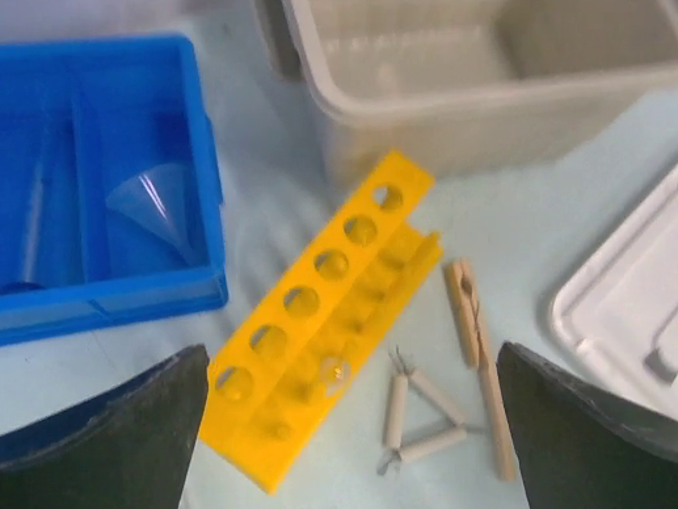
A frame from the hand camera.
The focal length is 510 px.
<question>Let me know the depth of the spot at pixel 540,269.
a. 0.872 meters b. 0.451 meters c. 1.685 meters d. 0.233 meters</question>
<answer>b. 0.451 meters</answer>
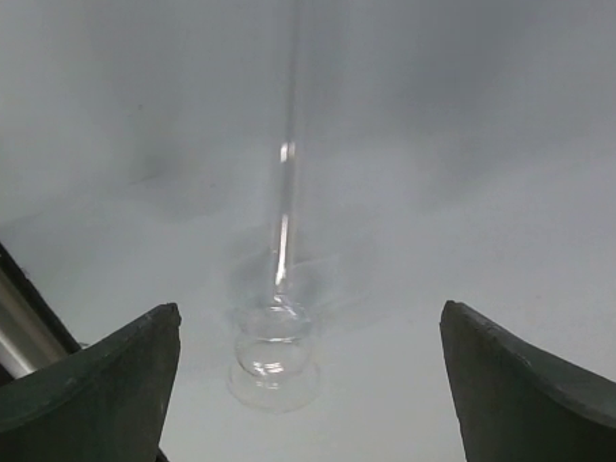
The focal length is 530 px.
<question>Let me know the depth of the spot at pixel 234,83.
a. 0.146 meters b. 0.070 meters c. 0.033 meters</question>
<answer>a. 0.146 meters</answer>
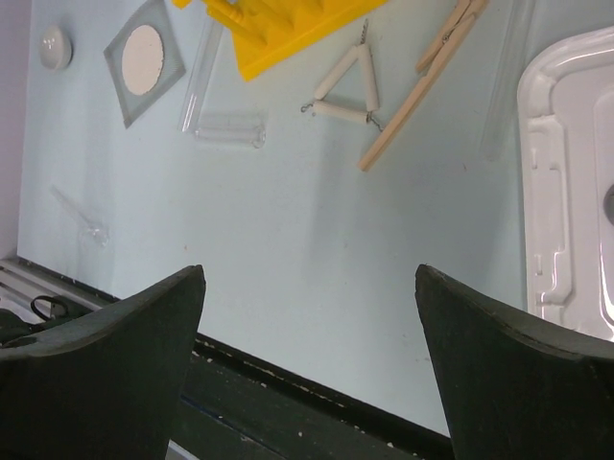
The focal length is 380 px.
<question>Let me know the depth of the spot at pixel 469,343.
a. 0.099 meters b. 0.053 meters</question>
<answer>a. 0.099 meters</answer>
